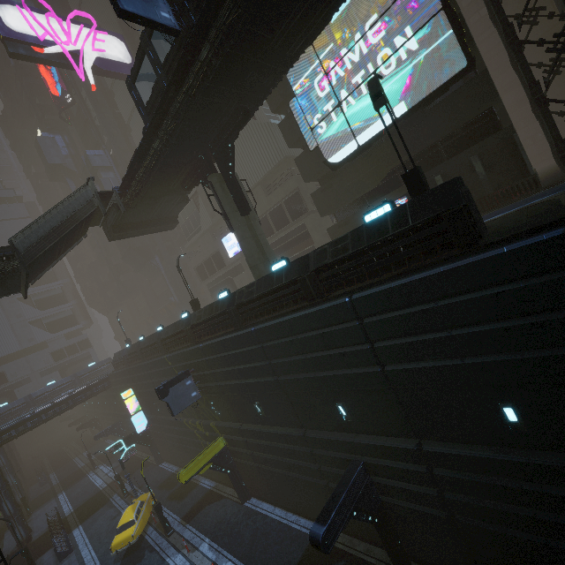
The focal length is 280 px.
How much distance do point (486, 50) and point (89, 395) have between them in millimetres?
77610

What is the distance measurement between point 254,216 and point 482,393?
14.8m

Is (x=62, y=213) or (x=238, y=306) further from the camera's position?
(x=62, y=213)

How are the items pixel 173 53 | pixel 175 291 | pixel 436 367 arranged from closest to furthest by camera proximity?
1. pixel 436 367
2. pixel 173 53
3. pixel 175 291

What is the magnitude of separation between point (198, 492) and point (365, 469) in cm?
1923

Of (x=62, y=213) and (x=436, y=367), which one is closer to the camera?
(x=436, y=367)

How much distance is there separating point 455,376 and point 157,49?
46698 mm

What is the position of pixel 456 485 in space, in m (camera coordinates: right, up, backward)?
(6.02, -7.02, -9.75)

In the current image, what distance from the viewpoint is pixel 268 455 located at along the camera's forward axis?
688 inches

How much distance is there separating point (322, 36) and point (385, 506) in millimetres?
25906

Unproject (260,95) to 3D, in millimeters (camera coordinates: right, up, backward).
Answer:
(-1189, 10265, -15531)

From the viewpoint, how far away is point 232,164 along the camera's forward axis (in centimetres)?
1708

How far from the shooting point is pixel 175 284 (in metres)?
49.9

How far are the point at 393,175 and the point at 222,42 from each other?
12.8 m

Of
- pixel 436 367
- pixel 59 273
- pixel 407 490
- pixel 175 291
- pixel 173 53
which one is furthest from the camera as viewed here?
pixel 59 273

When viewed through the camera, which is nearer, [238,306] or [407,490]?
[407,490]

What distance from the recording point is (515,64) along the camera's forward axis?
1642cm

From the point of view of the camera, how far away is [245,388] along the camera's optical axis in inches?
654

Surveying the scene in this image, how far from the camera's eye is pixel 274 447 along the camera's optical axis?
16609 millimetres

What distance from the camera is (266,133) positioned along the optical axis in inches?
1119

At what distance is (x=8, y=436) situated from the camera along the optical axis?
100 ft

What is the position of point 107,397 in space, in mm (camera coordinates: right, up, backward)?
(-26635, -17510, -42938)

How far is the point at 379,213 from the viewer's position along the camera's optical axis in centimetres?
1070
